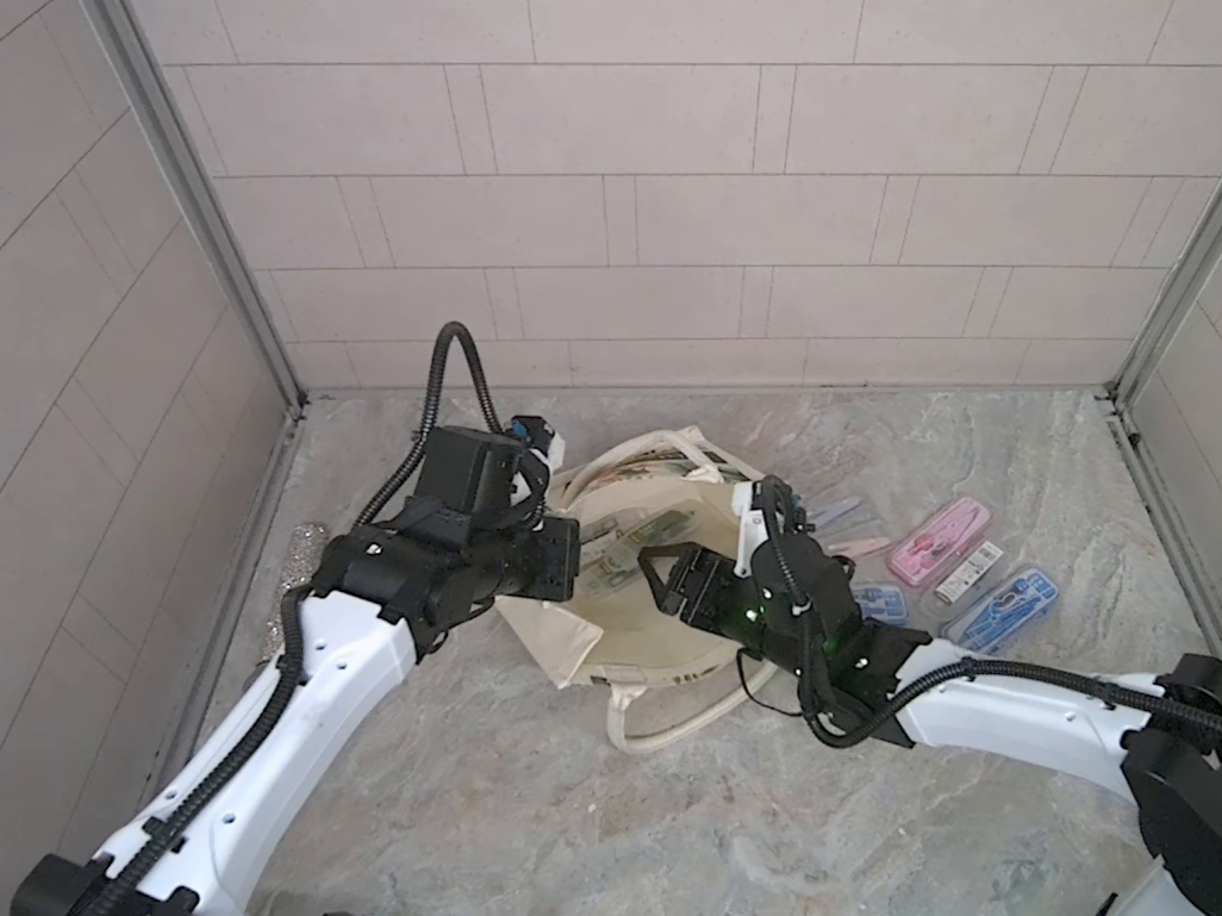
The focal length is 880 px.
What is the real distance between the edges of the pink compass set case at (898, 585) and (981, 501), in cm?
16.0
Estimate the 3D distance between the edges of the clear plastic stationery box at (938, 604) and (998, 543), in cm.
11.0
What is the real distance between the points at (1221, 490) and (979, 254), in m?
0.402
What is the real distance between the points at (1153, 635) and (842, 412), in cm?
45.5
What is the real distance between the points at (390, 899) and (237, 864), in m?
0.424
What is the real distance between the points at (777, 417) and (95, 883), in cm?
91.8
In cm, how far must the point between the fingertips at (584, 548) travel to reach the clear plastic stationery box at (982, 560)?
49.1
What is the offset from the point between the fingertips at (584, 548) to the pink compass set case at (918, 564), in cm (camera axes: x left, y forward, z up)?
-36.6, 23.2, -4.1
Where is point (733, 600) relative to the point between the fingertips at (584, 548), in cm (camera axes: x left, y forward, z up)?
-13.0, -6.0, -3.8
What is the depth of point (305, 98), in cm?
94.0
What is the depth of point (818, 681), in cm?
65.8
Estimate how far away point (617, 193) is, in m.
1.022
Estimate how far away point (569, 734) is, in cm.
90.0
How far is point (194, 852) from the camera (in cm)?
40.8
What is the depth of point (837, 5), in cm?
86.0
